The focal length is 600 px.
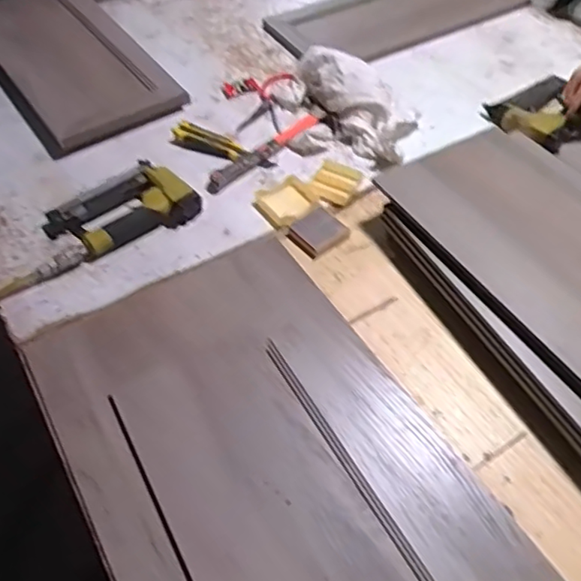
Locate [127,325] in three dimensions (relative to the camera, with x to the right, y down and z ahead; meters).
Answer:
(-0.199, 0.043, 0.728)

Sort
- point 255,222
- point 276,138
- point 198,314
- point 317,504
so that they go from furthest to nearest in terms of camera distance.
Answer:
point 276,138
point 255,222
point 198,314
point 317,504

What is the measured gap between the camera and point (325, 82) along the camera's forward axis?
0.99m

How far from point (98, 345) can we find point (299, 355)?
0.24 meters

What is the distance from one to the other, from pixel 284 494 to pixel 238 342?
0.619ft

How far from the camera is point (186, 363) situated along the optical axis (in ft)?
2.30

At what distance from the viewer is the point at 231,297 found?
0.75 metres

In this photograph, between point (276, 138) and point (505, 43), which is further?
point (505, 43)

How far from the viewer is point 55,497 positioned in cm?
106.3

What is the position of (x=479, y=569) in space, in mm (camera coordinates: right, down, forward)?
(188, 278, 595)

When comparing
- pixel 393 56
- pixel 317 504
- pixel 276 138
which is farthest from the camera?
pixel 393 56

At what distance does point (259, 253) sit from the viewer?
818 mm

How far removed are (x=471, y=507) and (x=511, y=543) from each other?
49mm

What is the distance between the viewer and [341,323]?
75.2 cm

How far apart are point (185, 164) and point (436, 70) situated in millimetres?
538

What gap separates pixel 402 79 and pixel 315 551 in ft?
2.76

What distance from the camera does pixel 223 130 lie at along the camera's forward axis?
97.8 cm

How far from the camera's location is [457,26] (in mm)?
1187

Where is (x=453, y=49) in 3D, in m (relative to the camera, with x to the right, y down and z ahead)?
(0.317, -0.470, 1.162)

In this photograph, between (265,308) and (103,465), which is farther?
(265,308)

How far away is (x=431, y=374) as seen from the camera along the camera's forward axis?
0.72m

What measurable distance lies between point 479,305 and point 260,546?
39.7cm

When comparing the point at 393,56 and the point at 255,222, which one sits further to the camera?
the point at 393,56
